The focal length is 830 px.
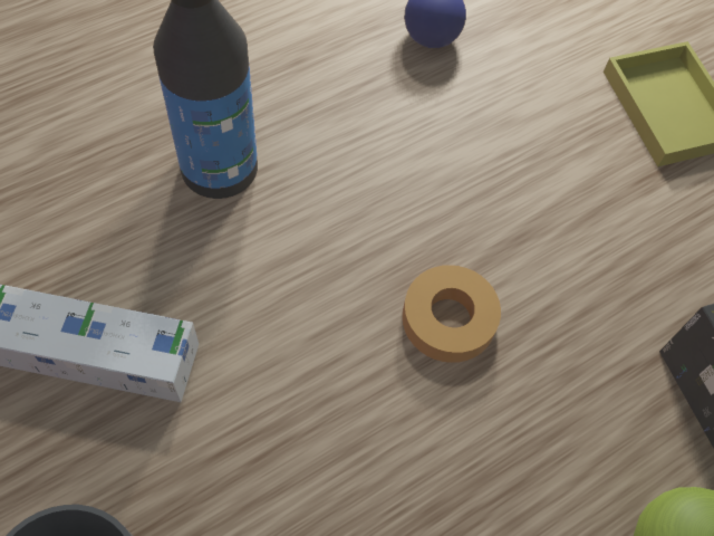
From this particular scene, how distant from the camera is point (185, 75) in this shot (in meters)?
0.532

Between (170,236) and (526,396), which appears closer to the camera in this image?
(526,396)

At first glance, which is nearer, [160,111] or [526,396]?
[526,396]

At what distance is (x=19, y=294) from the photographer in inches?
22.19

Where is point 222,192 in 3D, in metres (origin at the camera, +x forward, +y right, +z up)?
(0.648, -0.105, 0.059)

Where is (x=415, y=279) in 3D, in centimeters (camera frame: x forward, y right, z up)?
(60.8, 4.3, -0.9)

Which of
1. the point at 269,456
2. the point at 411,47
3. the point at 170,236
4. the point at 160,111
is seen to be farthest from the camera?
the point at 411,47

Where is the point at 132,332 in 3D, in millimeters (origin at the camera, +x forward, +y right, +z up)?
(555, -151, -43)

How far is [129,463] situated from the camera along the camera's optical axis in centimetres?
55.1

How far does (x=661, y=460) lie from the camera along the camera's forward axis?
57.2 cm

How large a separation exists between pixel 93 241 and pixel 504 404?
0.329 m

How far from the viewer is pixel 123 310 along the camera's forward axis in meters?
0.562

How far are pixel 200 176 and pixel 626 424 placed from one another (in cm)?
36.0

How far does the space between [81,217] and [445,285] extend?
28.4cm

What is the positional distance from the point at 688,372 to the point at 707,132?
23.9 centimetres

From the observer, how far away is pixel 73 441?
55.6 centimetres

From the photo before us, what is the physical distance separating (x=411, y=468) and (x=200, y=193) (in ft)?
0.879

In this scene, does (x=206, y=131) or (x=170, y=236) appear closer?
(x=206, y=131)

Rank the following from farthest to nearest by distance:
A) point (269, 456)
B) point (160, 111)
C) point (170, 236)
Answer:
1. point (160, 111)
2. point (170, 236)
3. point (269, 456)

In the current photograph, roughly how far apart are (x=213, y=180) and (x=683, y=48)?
1.425ft

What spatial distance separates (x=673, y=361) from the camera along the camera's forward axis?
59.6cm

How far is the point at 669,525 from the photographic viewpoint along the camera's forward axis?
49.2 centimetres

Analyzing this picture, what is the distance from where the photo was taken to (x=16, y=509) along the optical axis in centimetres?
53.3
